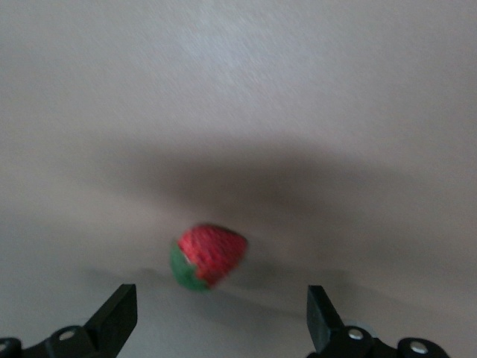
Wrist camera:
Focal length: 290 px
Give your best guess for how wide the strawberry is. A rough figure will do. about 0.04 meters
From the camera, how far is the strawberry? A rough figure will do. about 0.14 meters
